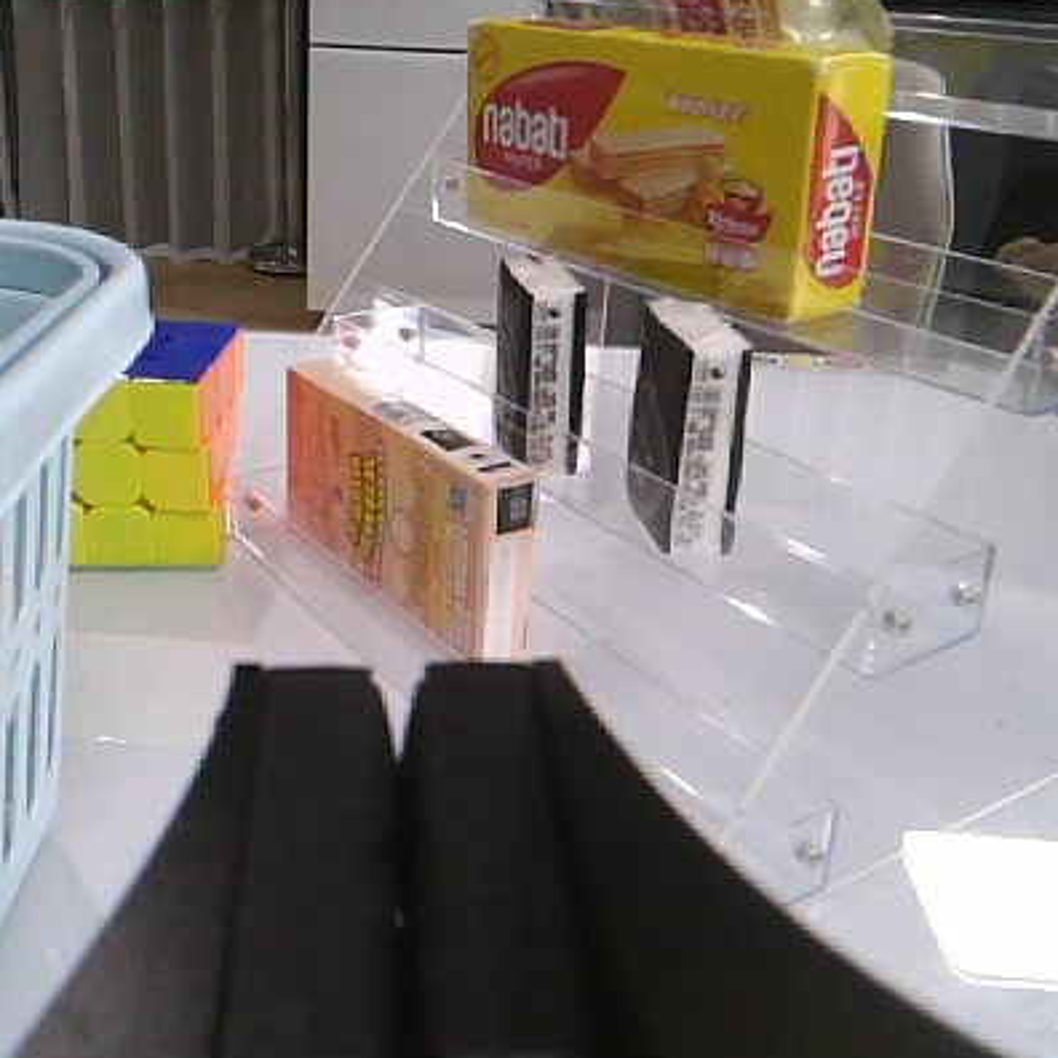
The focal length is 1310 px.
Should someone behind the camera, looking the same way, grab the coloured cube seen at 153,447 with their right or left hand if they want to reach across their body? right
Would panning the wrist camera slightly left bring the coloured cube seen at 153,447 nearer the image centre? yes
